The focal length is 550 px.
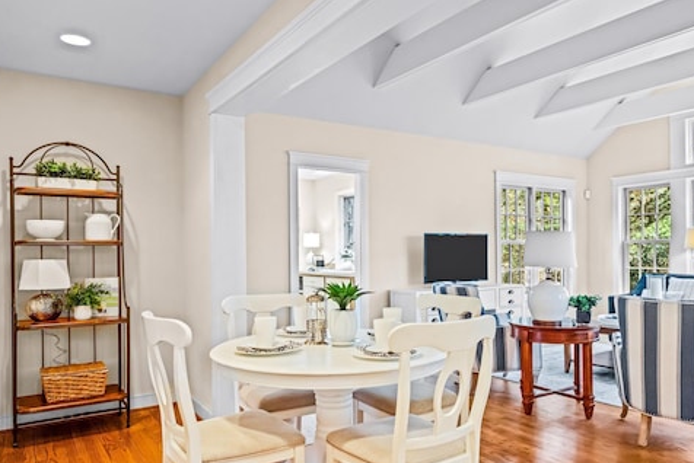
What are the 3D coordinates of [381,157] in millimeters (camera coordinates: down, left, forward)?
(-735, -349, 5600)

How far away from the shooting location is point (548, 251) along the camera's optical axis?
4079 millimetres

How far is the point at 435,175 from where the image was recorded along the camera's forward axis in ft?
19.8

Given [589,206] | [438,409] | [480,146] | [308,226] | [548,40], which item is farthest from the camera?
[308,226]

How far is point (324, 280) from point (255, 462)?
5262 millimetres

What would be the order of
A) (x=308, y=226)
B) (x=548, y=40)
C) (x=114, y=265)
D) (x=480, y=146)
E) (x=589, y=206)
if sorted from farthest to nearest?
(x=308, y=226)
(x=589, y=206)
(x=480, y=146)
(x=548, y=40)
(x=114, y=265)

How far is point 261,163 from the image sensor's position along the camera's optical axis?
4.84m

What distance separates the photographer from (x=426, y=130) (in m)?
5.86

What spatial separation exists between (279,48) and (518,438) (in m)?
2.67

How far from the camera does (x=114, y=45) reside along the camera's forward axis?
3518mm

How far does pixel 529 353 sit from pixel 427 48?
242 cm

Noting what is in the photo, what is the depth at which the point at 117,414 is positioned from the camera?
13.4 feet

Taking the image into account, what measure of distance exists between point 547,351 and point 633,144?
3.13 m

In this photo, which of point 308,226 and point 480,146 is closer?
point 480,146

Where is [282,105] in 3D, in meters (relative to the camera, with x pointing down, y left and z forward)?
(-1.08, 0.55, 4.88)

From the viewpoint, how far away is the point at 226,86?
3.53 meters

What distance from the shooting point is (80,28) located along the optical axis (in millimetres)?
3266

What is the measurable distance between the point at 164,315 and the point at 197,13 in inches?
91.3

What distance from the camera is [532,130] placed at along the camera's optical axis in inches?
257

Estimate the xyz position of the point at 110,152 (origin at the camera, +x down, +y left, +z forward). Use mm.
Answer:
(-586, 1761, 4266)

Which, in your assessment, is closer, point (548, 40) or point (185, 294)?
point (185, 294)

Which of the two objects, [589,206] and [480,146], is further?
[589,206]

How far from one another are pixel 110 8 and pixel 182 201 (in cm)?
172
